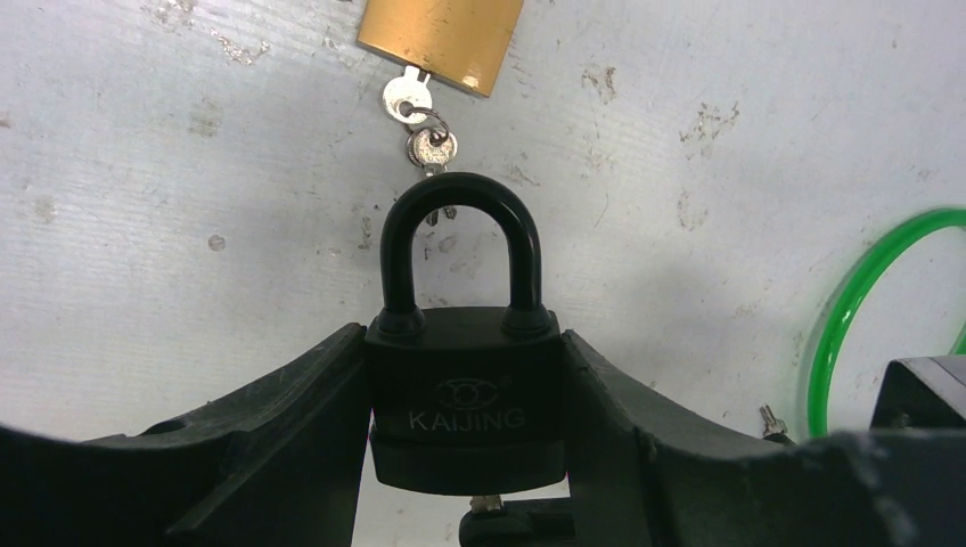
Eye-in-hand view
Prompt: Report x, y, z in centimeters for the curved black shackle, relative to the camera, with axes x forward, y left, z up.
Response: (11.8, 0.7, 2.2)

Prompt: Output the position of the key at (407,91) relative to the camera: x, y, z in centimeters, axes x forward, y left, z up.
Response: (19.9, 3.0, 7.6)

